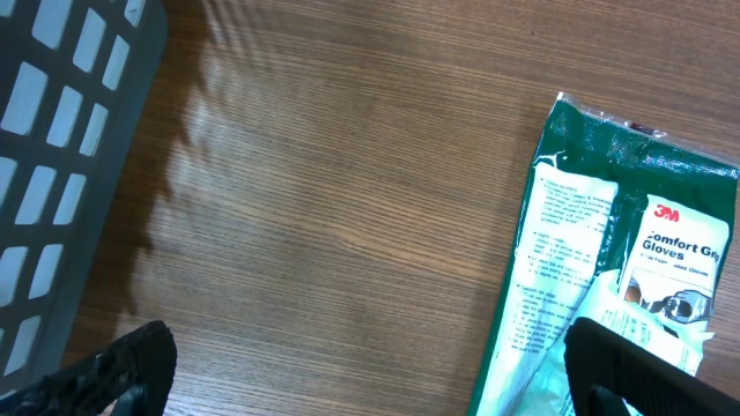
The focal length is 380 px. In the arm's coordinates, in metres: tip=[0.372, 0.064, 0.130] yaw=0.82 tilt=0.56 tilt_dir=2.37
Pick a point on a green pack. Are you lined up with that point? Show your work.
Green pack: at (628, 212)
Spot straight below the gripper: (362, 286)
Gap right in the image ≈ 0.164 m
Gap up in the image ≈ 0.047 m
Image right, in the arm's axes = (cos(yaw), sin(yaw)) = (cos(0.82), sin(0.82)) = (0.682, 0.731)
Image up, in the arm's axes = (-sin(yaw), cos(yaw)) = (-0.731, 0.682)
Move = gap right * image right + gap up * image up = 0.164 * (0.682, 0.731) + 0.047 * (-0.731, 0.682) = (0.077, 0.152) m
Target = tip + move = (0.372, 0.064) + (0.077, 0.152) = (0.449, 0.216) m
Length of the move = sqrt(0.077^2 + 0.152^2) = 0.170 m
Lined up (within 0.02 m)? 0.170 >= 0.02, so no
